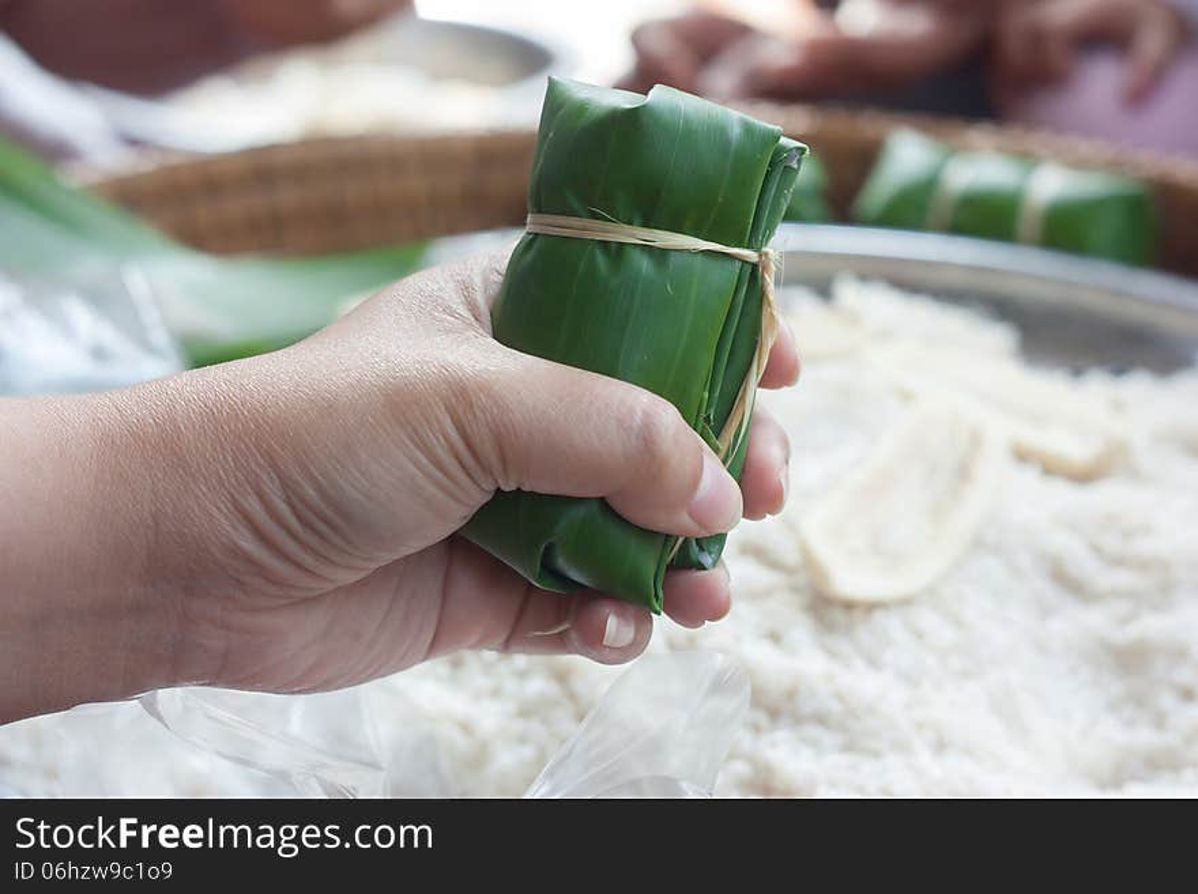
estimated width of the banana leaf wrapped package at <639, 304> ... 0.059 metres
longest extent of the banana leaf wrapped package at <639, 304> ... 0.110 metres
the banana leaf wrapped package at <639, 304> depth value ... 0.401 metres
